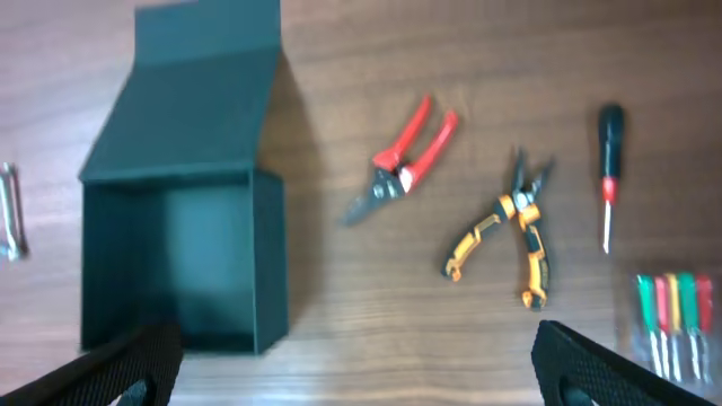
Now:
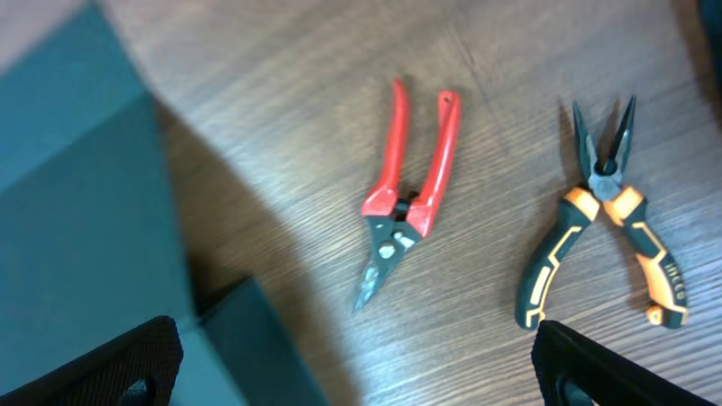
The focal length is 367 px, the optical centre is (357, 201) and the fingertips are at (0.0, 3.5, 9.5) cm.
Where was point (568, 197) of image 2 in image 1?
[499, 198]
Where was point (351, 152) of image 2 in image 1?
[382, 127]
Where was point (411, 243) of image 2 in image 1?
[394, 193]
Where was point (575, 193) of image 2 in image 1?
[504, 197]
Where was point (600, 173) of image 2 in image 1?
[521, 189]
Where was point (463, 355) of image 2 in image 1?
[396, 288]
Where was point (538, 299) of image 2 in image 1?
[460, 257]
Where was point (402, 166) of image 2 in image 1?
[408, 145]
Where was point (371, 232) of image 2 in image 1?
[372, 175]
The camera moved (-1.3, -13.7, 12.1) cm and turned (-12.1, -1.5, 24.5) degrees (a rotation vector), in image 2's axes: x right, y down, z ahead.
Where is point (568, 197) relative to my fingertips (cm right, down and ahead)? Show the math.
In image 1: (499, 198)
Lens distortion: small
With the camera's turn undone = (499, 198) rotated by (12.1, 1.5, -24.5) degrees = (484, 56)
Shift in y = 56 − 197 = -141 px
Pixels from centre = 56 − 201 = -145 px
Depth = (focal length × move down − pixels from centre × move ahead) / shift = (367 × (-13.7) − (-145) × 12.1) / (-141) = (-5027.9 − (-1754.5)) / (-141) = -3273.4 / (-141) = 23.2 cm
Right of the camera = (x − centre x) × depth / focal length = (568 − 357) × 23.2 / 367 = 13.3 cm
Down from the camera = (y − centre y) × depth / focal length = (197 − 201) × 23.2 / 367 = -0.3 cm
Offset = (right, down, depth) − fingertips = (13.3, -0.3, 23.2) − (0.0, 3.5, 9.5) = (13.3, -3.8, 13.7) cm
Would the fingertips close on that exact spot? no
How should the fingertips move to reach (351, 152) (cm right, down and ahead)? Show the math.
In image 1: (382, 127)
Lens distortion: small
With the camera's turn undone = (382, 127) rotated by (12.1, 1.5, -24.5) degrees = (341, 38)
Shift in y = 38 − 152 = -114 px
Pixels from centre = 38 − 201 = -163 px
Depth = (focal length × move down − pixels from centre × move ahead) / shift = (367 × (-13.7) − (-163) × 12.1) / (-114) = (-5027.9 − (-1972.3)) / (-114) = -3055.6 / (-114) = 26.8 cm
Right of the camera = (x − centre x) × depth / focal length = (351 − 357) × 26.8 / 367 = -0.4 cm
Down from the camera = (y − centre y) × depth / focal length = (152 − 201) × 26.8 / 367 = -3.6 cm
Offset = (right, down, depth) − fingertips = (-0.4, -3.6, 26.8) − (0.0, 3.5, 9.5) = (-0.4, -7.1, 17.3) cm
Would the fingertips close on that exact spot? no
